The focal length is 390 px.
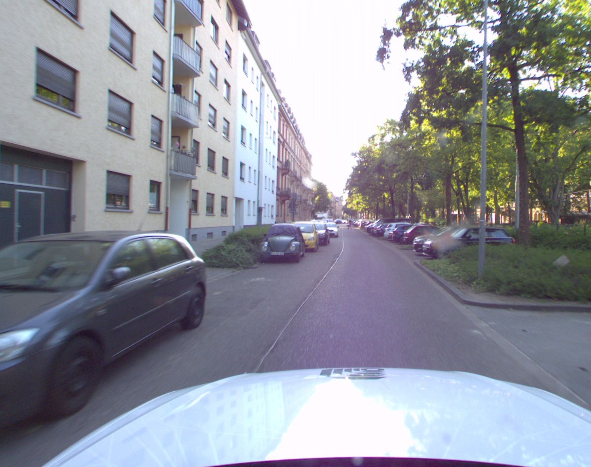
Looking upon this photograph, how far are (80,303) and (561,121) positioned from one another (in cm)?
1206

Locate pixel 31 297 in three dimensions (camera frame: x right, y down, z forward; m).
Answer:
(-2.20, 0.53, 3.72)

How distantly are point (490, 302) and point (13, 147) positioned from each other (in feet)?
38.1

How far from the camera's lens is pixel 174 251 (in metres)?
5.68

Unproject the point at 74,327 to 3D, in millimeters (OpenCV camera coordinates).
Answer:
(-1788, 763, 3569)

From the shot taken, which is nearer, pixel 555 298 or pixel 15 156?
pixel 555 298

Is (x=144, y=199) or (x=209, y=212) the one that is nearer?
(x=144, y=199)

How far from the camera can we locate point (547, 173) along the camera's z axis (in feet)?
87.9

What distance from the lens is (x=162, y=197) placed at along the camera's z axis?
18.6 metres

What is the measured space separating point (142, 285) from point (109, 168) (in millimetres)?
11178

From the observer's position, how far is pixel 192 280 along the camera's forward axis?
5859 millimetres

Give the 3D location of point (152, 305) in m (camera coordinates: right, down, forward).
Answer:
(-1.58, 0.80, 4.78)

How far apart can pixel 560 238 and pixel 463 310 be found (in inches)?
667

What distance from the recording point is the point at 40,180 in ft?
39.2

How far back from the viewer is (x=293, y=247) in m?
15.0

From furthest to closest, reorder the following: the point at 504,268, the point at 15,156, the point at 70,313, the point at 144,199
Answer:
1. the point at 144,199
2. the point at 15,156
3. the point at 504,268
4. the point at 70,313

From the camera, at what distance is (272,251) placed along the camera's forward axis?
48.8 feet

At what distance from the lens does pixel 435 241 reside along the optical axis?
15.4m

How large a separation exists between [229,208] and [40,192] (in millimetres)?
18307

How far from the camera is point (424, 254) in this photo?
1595 centimetres

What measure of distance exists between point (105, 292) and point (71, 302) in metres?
0.50

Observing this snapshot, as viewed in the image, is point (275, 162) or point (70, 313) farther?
point (275, 162)

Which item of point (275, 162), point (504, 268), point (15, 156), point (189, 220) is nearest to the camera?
point (504, 268)
